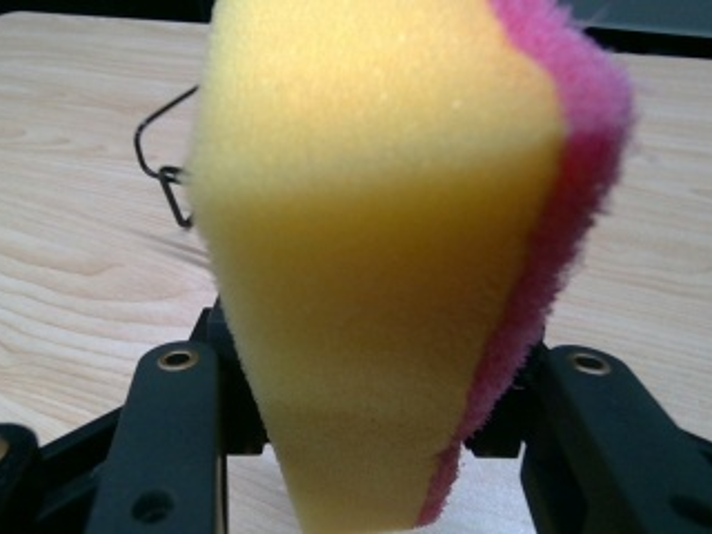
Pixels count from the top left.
Query: Could you check which is nearer to the camera, the surface at (688, 125) or the surface at (58, 230)?
Result: surface at (58, 230)
Query: Say which is nearer to the lens: the surface at (130, 239) or the surface at (470, 495).
Result: surface at (470, 495)
Query: Determine whether the surface at (239, 470) is positioned at a distance of less than 7 cm from the camera. Return a boolean.
Result: false
Query: What's the z-distance of the surface at (535, 392) from the camera, in centimeters? Digits only.
Result: 7.8
Query: Camera distance of the surface at (56, 139), in centimeters? Digits only.
Result: 36.0
Query: how far is the surface at (535, 392) from the surface at (239, 470) in real life
Answer in centimeters. Digits only.
Result: 13.6
